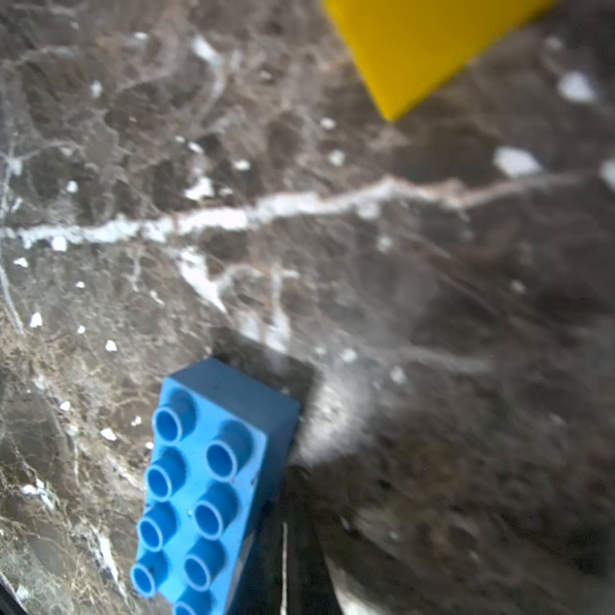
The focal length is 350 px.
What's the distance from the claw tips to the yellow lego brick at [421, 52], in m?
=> Around 0.101 m to the yellow lego brick at [421, 52].
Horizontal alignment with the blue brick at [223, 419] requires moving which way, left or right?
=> Left, as far as I can tell.
